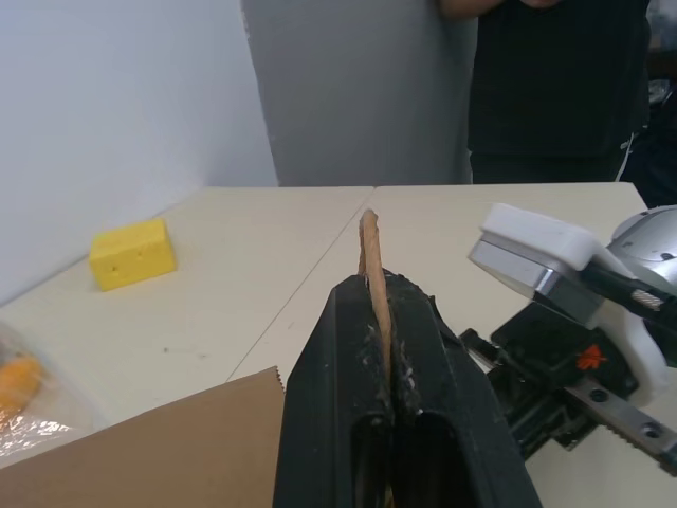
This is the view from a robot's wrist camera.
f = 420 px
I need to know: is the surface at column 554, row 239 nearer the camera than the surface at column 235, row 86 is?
yes
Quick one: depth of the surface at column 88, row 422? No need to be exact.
about 34 cm
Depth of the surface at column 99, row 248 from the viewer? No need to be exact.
about 54 cm
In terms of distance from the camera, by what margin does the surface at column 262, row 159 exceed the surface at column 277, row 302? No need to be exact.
about 55 cm
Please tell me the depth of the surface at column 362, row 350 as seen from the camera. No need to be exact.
about 6 cm
